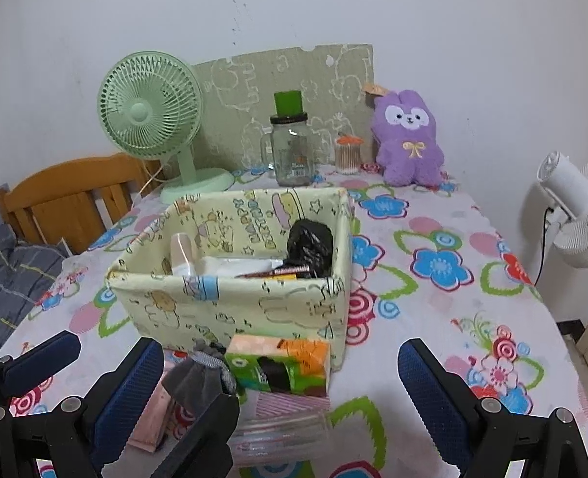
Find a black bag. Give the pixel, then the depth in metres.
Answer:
(309, 246), 0.297 metres

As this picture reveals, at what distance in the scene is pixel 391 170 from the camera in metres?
0.540

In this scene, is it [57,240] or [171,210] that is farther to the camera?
[57,240]

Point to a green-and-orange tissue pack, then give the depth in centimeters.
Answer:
(280, 362), 19.4 centimeters

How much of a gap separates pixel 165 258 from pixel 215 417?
0.240m

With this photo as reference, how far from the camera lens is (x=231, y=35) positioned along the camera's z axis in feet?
1.831

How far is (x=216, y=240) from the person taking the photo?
1.173 feet

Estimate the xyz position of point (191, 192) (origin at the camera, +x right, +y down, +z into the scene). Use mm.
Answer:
(-211, -97, 589)

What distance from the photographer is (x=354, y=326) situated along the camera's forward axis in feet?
0.894

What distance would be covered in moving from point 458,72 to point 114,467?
856 millimetres

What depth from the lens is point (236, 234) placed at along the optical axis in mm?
346

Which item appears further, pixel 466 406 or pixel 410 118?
pixel 410 118

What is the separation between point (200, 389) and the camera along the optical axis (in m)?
0.195

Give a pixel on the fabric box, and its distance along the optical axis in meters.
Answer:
(234,299), 0.201 meters

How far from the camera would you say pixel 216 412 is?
0.087 m

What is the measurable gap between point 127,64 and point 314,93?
0.399 meters

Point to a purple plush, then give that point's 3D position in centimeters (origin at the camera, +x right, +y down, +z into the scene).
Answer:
[409,144], at (21.9, -18.1, 51.9)

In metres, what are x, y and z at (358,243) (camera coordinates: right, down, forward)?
(0.086, 0.006, 0.393)

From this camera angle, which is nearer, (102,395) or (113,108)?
(102,395)

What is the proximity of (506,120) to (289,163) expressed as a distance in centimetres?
55.5

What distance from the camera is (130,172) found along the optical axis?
72.4 cm

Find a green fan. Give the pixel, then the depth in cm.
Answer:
(151,119), 45.5 cm

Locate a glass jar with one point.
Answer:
(290, 151)
